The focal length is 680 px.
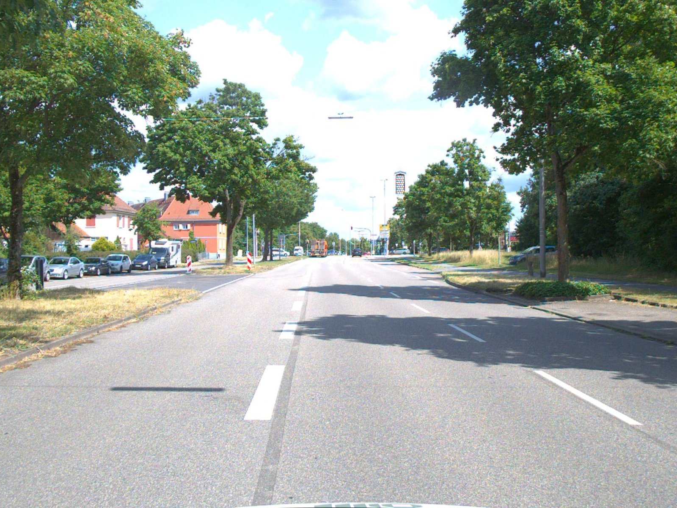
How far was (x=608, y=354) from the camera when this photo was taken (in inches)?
432

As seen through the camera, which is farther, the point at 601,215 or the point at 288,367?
the point at 601,215

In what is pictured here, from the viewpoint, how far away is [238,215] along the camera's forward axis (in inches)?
2232

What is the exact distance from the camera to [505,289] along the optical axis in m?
26.2

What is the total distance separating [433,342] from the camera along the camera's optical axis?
12.3 m

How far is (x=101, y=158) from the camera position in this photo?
2160 cm

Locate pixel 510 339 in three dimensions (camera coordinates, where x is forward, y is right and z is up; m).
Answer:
(12.83, 3.21, -1.53)

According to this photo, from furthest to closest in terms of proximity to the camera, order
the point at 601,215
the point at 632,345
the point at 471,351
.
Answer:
the point at 601,215, the point at 632,345, the point at 471,351

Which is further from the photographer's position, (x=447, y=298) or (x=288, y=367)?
(x=447, y=298)

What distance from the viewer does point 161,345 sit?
1169cm

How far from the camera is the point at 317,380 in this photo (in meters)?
8.45

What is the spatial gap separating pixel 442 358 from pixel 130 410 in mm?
5138

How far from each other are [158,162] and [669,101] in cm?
3670

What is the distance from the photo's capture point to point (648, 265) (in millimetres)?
35092

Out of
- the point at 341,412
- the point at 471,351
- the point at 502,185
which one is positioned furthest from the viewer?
the point at 502,185

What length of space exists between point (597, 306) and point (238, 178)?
102ft

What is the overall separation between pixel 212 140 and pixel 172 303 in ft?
99.5

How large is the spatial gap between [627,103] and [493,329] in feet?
30.4

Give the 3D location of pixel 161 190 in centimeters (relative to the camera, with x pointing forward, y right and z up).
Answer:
(5182, -1343, 459)

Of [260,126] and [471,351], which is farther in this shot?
[260,126]

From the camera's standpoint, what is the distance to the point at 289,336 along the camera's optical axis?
1298cm

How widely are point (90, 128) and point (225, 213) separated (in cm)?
3810

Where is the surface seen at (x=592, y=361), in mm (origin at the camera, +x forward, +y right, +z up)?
(10250, 3796, -1535)
